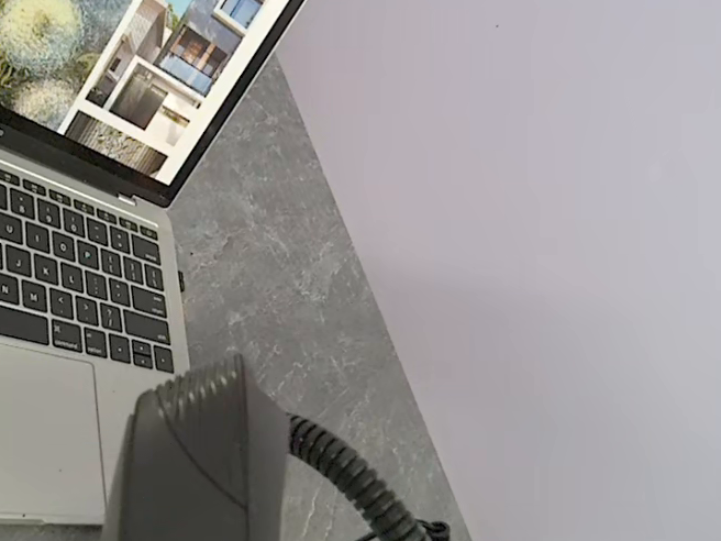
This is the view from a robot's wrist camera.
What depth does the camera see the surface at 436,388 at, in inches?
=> ~31.9in.
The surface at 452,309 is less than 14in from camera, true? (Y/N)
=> N.
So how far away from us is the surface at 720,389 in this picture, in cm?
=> ~73.8cm.
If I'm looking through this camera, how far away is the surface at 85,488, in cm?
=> ~37.2cm.
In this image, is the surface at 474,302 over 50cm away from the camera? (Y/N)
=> Y.
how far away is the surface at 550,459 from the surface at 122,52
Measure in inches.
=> ~21.9in.
